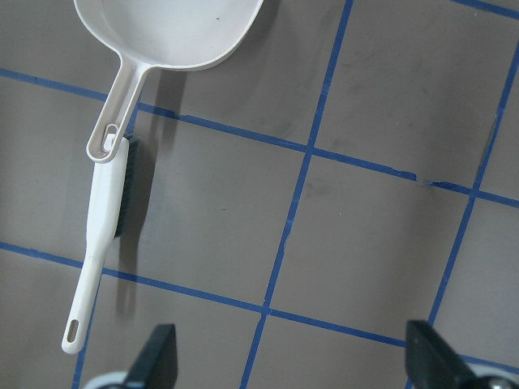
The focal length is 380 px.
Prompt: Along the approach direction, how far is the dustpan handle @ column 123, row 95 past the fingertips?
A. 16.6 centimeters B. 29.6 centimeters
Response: B

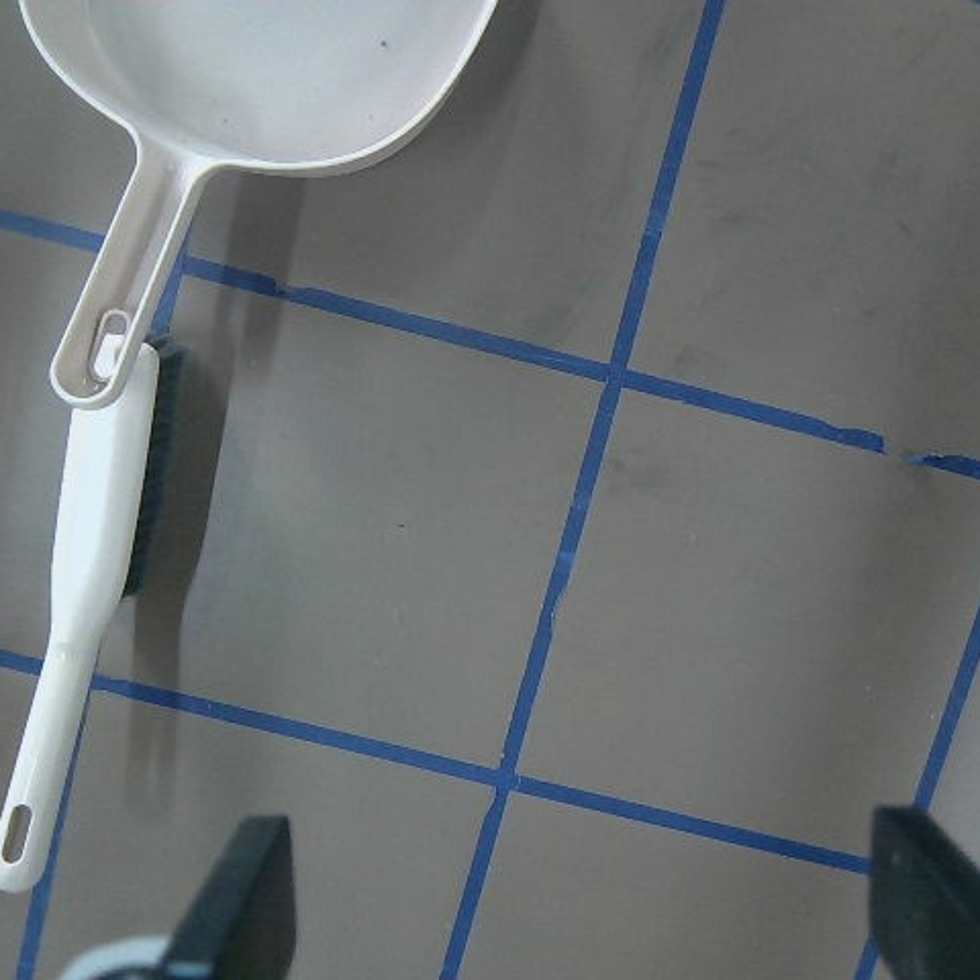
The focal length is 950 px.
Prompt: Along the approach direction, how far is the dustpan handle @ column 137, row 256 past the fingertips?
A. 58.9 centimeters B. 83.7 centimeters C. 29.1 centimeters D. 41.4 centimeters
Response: C

